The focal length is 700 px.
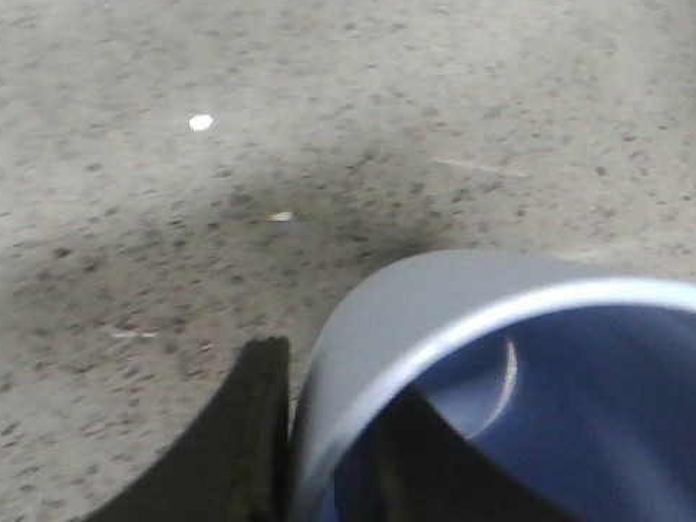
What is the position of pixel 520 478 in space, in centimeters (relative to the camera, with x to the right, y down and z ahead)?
(4.0, 5.0, 17.0)

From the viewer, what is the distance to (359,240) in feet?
0.67

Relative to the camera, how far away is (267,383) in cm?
10.3

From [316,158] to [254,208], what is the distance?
0.93 inches

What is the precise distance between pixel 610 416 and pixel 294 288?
8.8cm

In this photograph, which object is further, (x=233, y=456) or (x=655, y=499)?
(x=655, y=499)

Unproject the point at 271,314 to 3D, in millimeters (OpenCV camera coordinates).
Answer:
(-21, 15, 198)

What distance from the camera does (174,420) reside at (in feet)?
0.63

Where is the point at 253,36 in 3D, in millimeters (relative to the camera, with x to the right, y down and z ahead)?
(-28, -66, 205)

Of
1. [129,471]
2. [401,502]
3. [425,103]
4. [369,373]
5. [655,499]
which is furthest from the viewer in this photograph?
[425,103]

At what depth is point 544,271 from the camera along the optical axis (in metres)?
0.10

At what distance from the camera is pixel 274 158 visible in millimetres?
203

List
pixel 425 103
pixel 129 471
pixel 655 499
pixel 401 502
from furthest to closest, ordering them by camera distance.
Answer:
pixel 425 103, pixel 129 471, pixel 655 499, pixel 401 502

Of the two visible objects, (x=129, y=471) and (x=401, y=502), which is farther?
(x=129, y=471)

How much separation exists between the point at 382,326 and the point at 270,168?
97 millimetres

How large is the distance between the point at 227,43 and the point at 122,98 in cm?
3.4

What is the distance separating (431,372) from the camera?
0.19m

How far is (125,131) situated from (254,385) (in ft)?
0.39

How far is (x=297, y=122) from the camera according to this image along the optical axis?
20.5 cm

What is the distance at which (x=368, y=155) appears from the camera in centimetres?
20.8

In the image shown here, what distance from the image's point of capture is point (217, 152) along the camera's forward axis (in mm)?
199

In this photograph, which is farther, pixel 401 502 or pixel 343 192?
pixel 343 192
